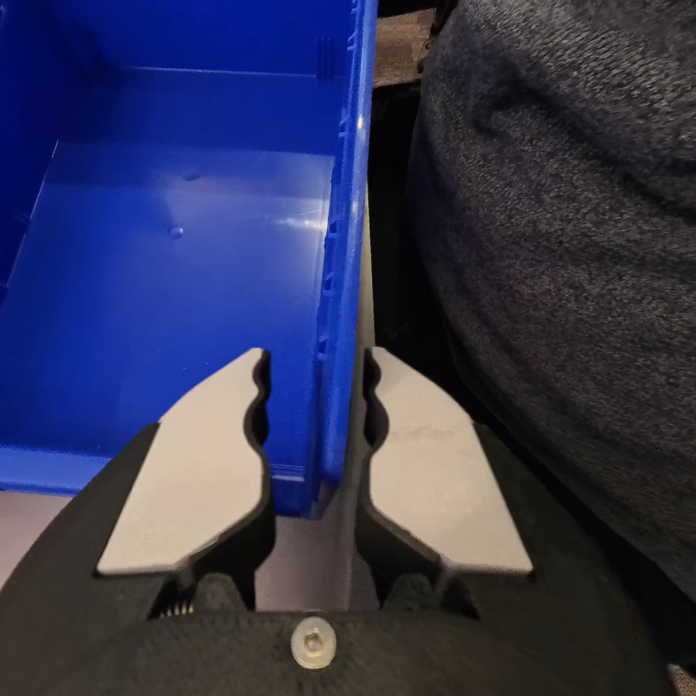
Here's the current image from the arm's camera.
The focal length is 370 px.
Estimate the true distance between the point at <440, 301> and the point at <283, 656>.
211 millimetres

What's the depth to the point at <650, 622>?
205 millimetres

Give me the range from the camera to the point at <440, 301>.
234 millimetres

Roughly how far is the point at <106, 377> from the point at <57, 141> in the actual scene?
169 millimetres

